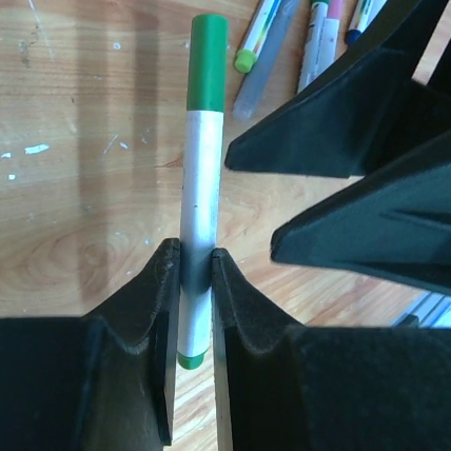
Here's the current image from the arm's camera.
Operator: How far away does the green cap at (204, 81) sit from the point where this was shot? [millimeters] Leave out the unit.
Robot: 131
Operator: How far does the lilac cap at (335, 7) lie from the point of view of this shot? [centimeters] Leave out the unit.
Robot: 26.4
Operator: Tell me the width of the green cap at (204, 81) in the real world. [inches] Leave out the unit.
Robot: 0.4
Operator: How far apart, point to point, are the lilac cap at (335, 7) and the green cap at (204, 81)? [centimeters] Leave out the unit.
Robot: 18.1
